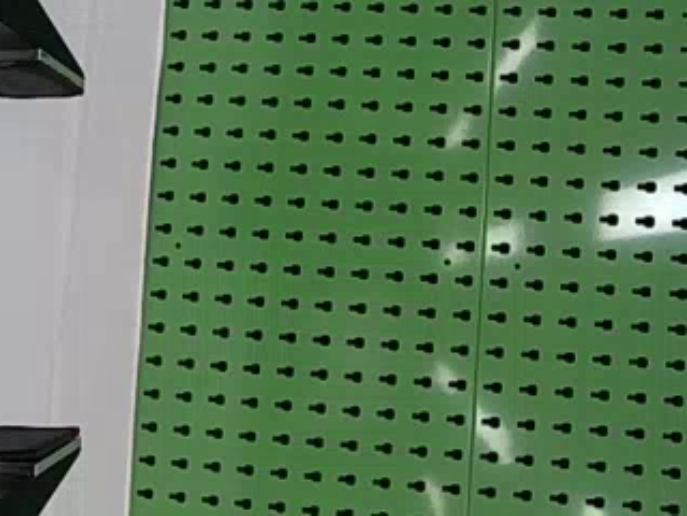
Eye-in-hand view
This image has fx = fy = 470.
How far is the spot at pixel x=351, y=72 from the spot at pixel x=492, y=173 in mm? A rough figure will do. Just the number.

256

From the camera, how far is the spot at pixel x=443, y=69 in mm? A rough figure will do. Just the number.

696

In the actual world, the spot at pixel x=136, y=198 is how far from the spot at pixel x=338, y=160 in mm? A rough figure will do. Just the number.

298

